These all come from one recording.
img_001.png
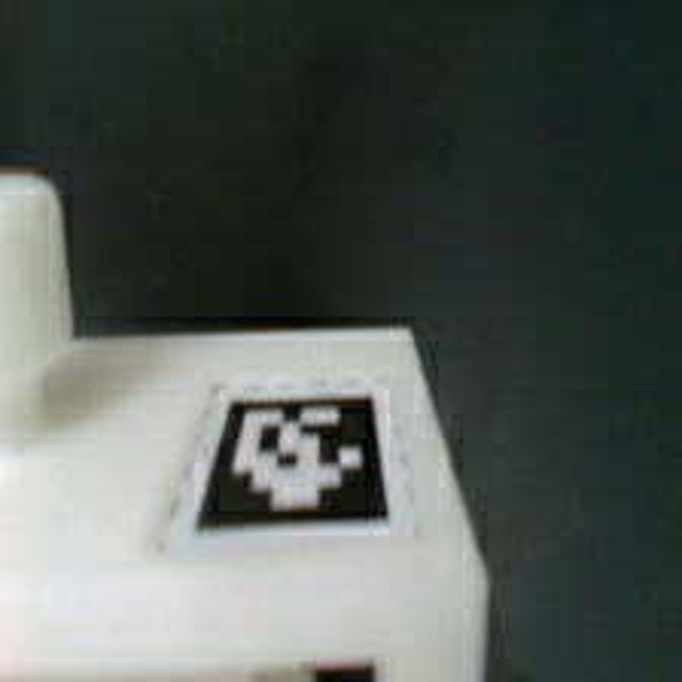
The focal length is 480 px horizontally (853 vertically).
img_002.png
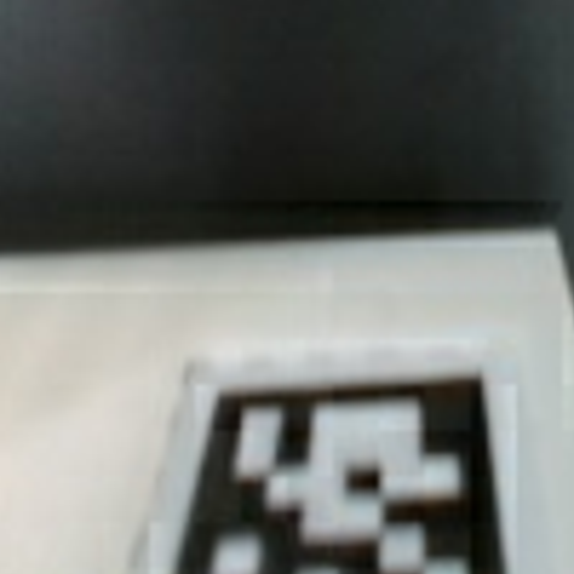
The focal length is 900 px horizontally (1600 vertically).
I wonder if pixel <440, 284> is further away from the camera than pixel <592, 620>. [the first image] No
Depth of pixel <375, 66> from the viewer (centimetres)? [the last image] The camera is separated from pixel <375, 66> by 9 centimeters.
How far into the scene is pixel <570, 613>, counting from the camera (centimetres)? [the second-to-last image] The depth of pixel <570, 613> is 15 centimeters.
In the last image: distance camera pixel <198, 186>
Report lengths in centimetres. Seen from the camera, pixel <198, 186> lies at a depth of 10 centimeters.
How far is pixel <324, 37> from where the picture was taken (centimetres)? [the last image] Pixel <324, 37> has a depth from the camera of 9 centimeters.
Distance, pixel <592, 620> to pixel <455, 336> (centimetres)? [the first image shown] The real-world distance between pixel <592, 620> and pixel <455, 336> is approximately 7 centimeters.
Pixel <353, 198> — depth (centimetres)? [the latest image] The camera is separated from pixel <353, 198> by 9 centimeters.
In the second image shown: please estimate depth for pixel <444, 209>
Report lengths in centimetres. Seen from the camera, pixel <444, 209> lies at a depth of 9 centimeters.
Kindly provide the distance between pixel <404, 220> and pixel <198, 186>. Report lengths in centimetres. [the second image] Taking depth into account, pixel <404, 220> and pixel <198, 186> are 2 centimeters apart.
